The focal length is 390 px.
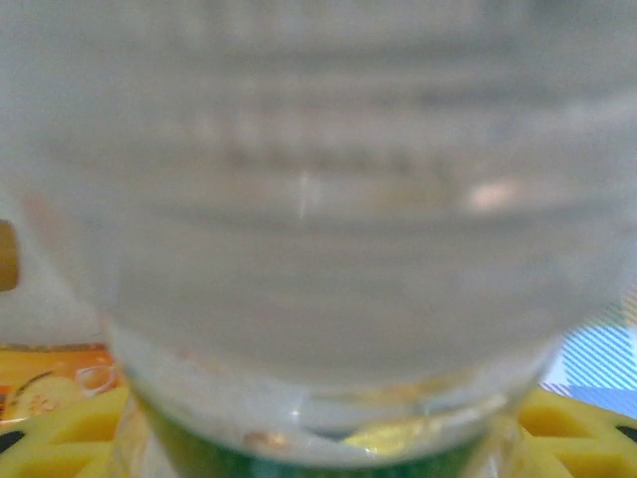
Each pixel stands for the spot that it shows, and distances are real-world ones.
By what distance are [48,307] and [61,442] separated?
0.737ft

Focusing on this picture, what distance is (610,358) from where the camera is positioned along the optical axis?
0.55m

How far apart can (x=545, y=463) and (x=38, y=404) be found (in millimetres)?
214

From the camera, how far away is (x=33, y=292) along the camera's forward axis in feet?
0.79

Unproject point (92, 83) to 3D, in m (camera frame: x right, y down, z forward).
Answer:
(-0.130, -0.093, 0.228)

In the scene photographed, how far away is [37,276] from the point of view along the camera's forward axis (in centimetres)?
24.2

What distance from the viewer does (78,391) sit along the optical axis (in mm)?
196

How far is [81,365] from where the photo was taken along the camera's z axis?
203 mm

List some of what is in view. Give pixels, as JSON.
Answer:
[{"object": "clear bottle", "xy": [318, 249]}]

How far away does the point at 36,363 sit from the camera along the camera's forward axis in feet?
0.63

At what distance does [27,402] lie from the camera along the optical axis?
0.18 m

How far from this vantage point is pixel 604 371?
55.2 centimetres

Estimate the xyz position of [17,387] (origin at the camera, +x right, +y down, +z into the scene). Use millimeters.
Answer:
(-139, 69, 182)
